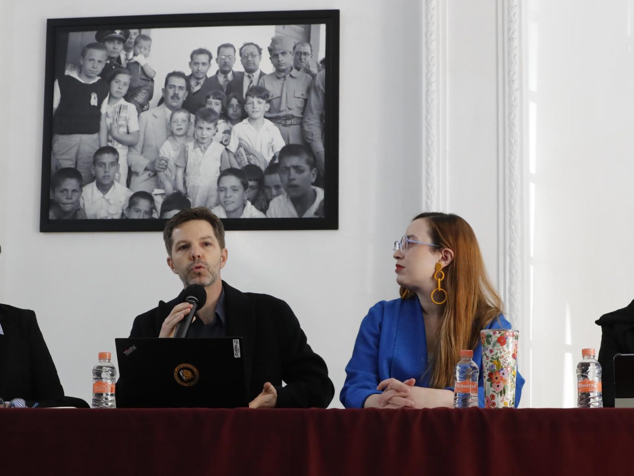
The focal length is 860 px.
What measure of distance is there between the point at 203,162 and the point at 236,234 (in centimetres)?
37

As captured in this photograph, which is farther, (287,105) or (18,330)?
(287,105)

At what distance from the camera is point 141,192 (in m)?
4.02

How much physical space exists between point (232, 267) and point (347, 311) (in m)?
0.57

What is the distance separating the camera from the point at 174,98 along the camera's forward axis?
160 inches

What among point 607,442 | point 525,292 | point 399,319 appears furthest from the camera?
point 525,292

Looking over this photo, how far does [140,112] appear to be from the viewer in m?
4.07

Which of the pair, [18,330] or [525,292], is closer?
[18,330]

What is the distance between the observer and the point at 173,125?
4040 millimetres

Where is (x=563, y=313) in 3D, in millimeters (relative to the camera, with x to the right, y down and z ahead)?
(1088, 335, 3811)

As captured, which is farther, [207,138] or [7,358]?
[207,138]

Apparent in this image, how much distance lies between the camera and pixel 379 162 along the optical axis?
3951mm

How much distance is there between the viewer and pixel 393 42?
13.2 ft

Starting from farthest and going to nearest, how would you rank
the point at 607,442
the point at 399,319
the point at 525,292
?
1. the point at 525,292
2. the point at 399,319
3. the point at 607,442

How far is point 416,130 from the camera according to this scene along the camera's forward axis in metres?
3.93

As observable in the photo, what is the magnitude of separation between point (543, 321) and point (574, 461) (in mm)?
2126

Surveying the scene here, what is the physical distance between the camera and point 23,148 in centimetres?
416

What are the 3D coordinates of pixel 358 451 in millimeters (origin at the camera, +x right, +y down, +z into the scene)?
(86, 440, 1781)

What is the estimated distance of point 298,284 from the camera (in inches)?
155

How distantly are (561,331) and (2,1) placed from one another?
3.09 metres

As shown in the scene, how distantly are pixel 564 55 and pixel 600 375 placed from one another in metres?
1.89

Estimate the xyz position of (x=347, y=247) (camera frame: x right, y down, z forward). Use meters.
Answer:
(0.14, 0.05, 3.92)

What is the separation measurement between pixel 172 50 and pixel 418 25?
1.16 metres
